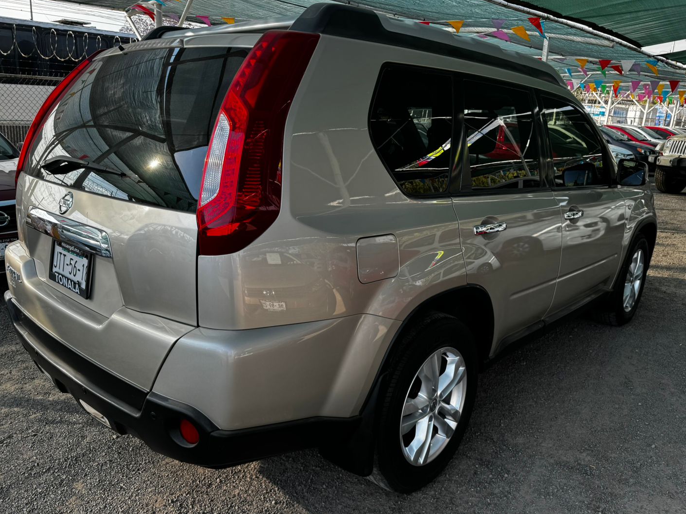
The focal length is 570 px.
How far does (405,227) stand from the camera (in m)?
2.08

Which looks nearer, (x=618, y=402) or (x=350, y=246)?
(x=350, y=246)

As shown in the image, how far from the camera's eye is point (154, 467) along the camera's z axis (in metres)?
2.53

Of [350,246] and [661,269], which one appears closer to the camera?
[350,246]

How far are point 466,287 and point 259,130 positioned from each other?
115 cm

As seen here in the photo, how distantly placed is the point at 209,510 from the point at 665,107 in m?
42.1

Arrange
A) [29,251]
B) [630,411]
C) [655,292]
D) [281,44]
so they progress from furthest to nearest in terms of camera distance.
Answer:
[655,292]
[630,411]
[29,251]
[281,44]

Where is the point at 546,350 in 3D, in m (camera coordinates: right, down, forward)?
(1.44, 0.66, 4.04)

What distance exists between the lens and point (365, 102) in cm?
198

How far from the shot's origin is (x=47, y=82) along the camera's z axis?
1441cm

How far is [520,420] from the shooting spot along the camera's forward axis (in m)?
3.10

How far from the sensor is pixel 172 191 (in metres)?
1.79

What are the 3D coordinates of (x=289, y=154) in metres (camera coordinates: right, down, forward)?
(-0.17, -0.32, 1.75)

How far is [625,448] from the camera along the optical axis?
2.89m

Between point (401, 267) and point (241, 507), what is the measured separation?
1.20 m

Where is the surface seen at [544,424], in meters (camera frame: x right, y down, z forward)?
(1.08, 0.90, 3.07)

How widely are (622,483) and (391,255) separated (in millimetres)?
1628

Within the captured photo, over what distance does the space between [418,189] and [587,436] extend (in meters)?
1.73

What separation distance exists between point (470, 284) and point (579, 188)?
4.51ft

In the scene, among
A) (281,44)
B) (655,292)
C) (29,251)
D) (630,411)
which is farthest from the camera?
(655,292)

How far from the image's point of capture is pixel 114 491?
7.75 feet

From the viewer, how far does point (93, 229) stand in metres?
1.98

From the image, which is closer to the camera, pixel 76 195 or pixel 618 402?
pixel 76 195
